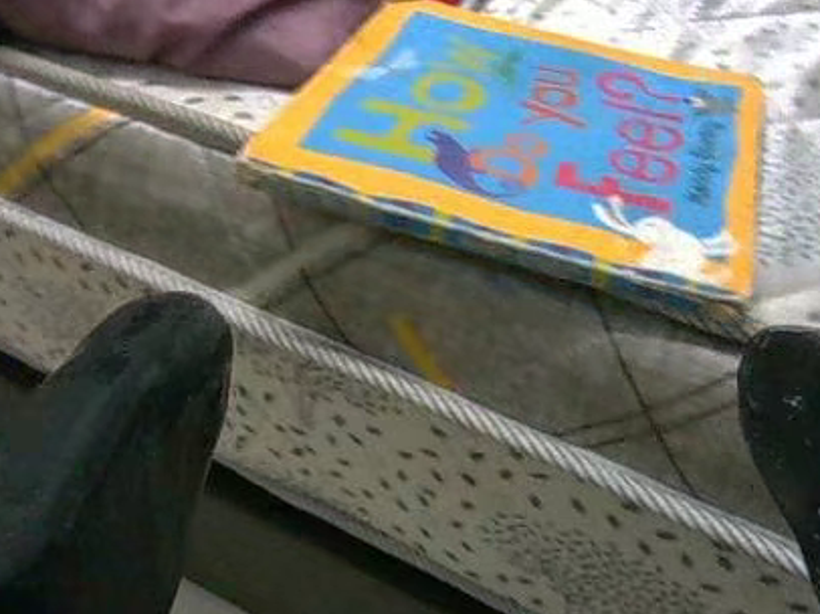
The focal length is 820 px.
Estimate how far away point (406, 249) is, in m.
0.316
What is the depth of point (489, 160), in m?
0.326
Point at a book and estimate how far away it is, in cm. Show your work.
Location: (520, 142)
Opposite edges: (313, 77), (759, 199)
Size in pixels = √((759 − 313)² + (199 − 77)²) = 462 px
Physical size ≈ 19.5 cm
Depth = focal length × physical size / size in pixels = 820 × 19.5 / 462 = 34.6 cm
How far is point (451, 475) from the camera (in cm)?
35.9
